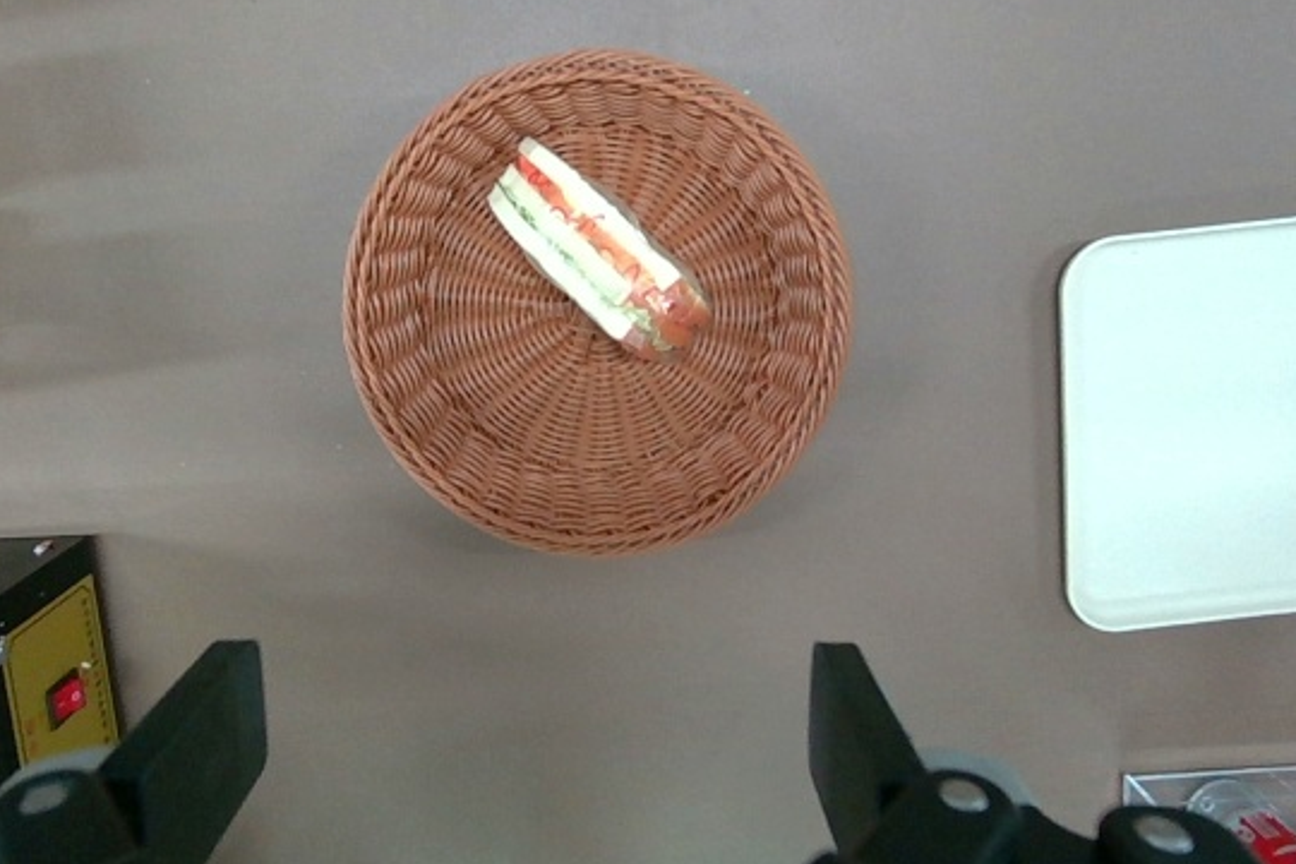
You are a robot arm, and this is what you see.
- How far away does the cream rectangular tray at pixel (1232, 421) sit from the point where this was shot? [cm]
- 60.5cm.
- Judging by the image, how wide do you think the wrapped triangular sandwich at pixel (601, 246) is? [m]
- 0.051m.
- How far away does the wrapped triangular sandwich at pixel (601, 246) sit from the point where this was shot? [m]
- 0.481m.
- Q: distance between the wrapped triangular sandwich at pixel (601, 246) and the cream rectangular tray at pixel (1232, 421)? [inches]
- 17.4in.
